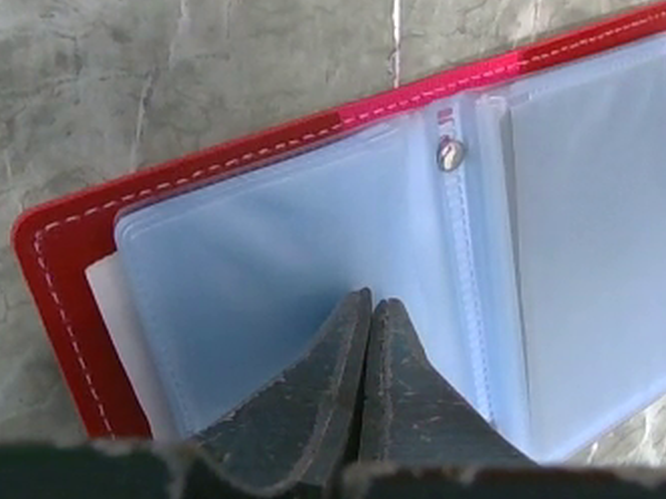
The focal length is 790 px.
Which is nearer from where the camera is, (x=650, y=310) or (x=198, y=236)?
(x=198, y=236)

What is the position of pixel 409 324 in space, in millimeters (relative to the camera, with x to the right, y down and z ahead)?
(12, 12, 127)

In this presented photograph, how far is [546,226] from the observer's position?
0.168 meters

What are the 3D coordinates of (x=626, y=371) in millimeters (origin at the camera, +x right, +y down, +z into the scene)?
(74, 31, 193)

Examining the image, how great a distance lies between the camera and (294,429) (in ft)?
0.281

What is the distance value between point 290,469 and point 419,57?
10.0cm

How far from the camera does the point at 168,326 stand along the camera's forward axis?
134mm

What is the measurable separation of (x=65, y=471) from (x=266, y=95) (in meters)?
0.109

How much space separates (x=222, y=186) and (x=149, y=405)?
3.9cm

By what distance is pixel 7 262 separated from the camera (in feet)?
0.408

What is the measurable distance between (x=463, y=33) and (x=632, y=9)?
2.05 inches

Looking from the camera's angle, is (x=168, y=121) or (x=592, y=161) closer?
(x=168, y=121)

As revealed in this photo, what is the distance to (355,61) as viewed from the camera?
0.145 metres

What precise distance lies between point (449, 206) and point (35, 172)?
0.077 m

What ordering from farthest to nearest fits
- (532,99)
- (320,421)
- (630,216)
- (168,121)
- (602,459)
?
(602,459)
(630,216)
(532,99)
(168,121)
(320,421)

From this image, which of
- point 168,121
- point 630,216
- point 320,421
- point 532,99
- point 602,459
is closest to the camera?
point 320,421

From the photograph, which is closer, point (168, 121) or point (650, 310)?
point (168, 121)

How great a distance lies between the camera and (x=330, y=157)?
0.143 meters

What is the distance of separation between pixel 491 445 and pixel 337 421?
0.69 inches

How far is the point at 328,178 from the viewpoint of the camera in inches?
5.64

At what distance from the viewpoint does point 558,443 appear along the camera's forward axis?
18.6 centimetres

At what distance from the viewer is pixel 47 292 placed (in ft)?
0.413

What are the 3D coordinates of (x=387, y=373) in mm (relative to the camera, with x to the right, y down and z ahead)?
(7, 16, 102)
